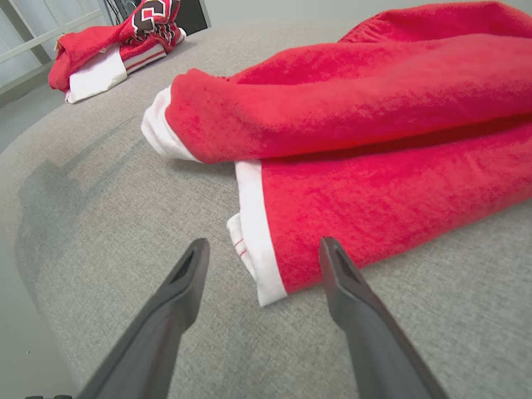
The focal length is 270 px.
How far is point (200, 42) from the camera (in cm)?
40.4
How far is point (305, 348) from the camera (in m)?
0.11
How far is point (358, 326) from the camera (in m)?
0.07
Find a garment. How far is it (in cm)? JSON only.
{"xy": [103, 49], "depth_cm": 35.2}
